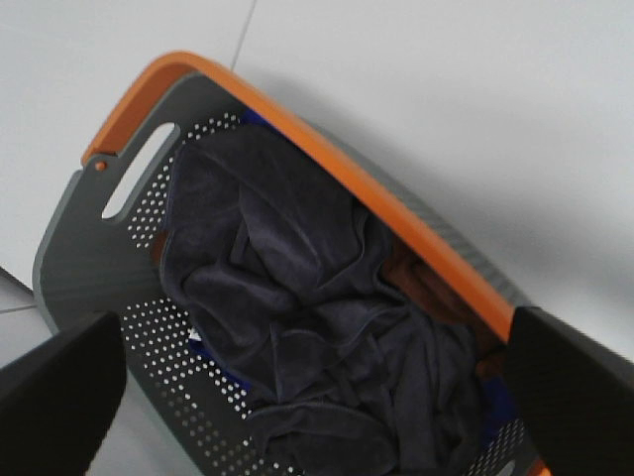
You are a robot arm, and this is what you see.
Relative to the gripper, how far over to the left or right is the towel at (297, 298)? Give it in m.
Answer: 0.012 meters to the left to line up with the towel at (297, 298).
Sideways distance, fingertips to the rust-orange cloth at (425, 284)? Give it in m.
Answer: Probably 0.082 meters to the right.
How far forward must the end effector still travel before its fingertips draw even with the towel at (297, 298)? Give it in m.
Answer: Still 0.301 meters.
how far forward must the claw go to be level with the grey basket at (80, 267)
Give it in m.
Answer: About 0.294 meters along the axis.
